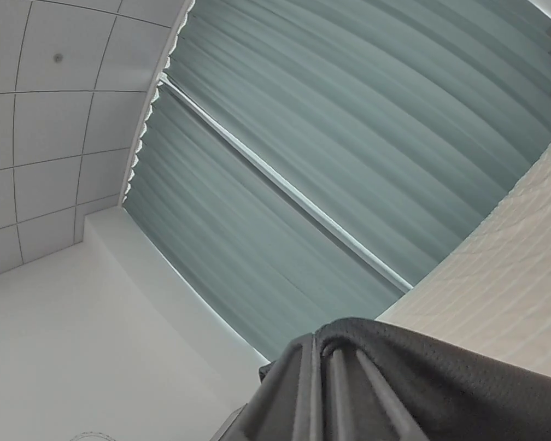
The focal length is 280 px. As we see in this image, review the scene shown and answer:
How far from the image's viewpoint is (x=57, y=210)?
7.919ft

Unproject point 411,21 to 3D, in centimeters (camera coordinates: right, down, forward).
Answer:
(73.1, -109.8, 122.0)

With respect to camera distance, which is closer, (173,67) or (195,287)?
(173,67)

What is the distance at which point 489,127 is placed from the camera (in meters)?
1.198

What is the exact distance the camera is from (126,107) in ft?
7.463

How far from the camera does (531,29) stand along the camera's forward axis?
911 millimetres

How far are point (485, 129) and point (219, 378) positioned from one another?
2.717 meters

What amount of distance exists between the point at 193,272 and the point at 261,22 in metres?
2.257

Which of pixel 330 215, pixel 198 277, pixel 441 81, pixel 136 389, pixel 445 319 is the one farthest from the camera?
pixel 198 277

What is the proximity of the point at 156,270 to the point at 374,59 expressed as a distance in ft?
8.716

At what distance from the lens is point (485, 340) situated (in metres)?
0.591

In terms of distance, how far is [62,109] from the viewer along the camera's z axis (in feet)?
5.892

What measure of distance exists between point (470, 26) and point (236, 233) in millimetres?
2159

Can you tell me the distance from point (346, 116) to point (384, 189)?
496 mm

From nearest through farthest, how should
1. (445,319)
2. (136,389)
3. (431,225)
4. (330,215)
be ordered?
1. (445,319)
2. (431,225)
3. (330,215)
4. (136,389)

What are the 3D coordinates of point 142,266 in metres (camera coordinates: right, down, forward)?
(-1.326, 0.475, 2.742)

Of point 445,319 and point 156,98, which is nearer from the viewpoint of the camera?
point 445,319

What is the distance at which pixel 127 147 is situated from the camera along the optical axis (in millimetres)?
2634

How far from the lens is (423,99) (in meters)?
1.334

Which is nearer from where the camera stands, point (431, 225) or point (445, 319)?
point (445, 319)

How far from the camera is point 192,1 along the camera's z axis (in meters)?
1.874

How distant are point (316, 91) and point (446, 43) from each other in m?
0.819

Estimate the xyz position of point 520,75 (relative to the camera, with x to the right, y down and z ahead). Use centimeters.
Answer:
(127.7, -74.7, 102.6)
